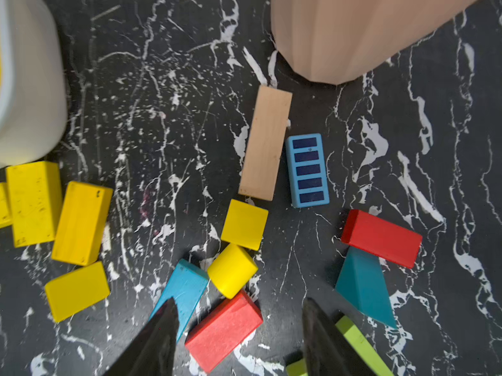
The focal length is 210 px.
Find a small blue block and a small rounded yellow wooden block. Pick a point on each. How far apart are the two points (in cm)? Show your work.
Small blue block: pixel (362, 286), depth: about 17.0 cm
Small rounded yellow wooden block: pixel (232, 269), depth: about 16.4 cm
Difference across the image: about 10.4 cm
Depth difference = 17.0 - 16.4 = 0.6 cm
Distance = sqrt(difference across the image^2 + depth difference^2) = sqrt(10.4^2 + 0.6^2) = 10.4 cm
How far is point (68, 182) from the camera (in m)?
0.186
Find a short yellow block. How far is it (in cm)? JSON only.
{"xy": [88, 198], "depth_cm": 17.3}
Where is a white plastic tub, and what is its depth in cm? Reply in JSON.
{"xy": [22, 128], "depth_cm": 14.1}
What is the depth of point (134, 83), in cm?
19.3
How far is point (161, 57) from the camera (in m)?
0.196
